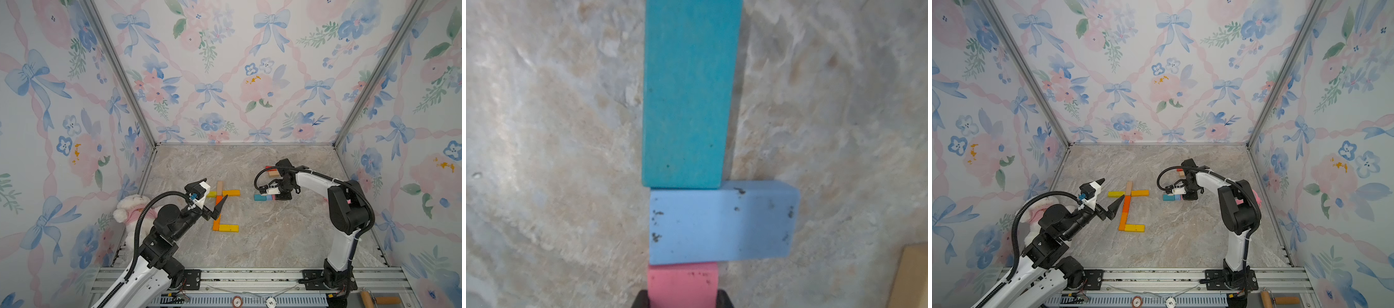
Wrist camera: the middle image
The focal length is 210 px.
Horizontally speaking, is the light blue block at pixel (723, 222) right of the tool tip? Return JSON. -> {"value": true}
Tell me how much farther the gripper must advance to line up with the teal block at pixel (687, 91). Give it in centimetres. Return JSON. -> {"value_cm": 1.2}
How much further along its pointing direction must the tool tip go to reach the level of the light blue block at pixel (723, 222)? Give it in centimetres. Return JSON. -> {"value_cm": 0.6}
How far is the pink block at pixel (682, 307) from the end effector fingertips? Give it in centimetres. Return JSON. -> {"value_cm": 0.7}
